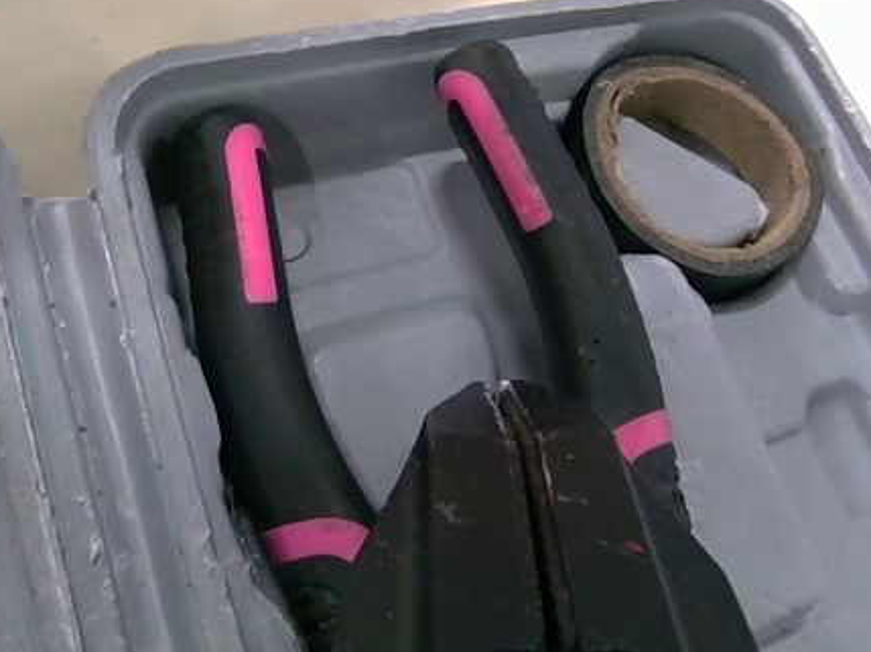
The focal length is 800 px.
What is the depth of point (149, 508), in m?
0.089
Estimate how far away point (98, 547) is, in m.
0.086
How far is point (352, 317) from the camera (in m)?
0.112
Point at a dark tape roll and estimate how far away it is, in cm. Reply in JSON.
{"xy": [683, 94], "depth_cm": 13.8}
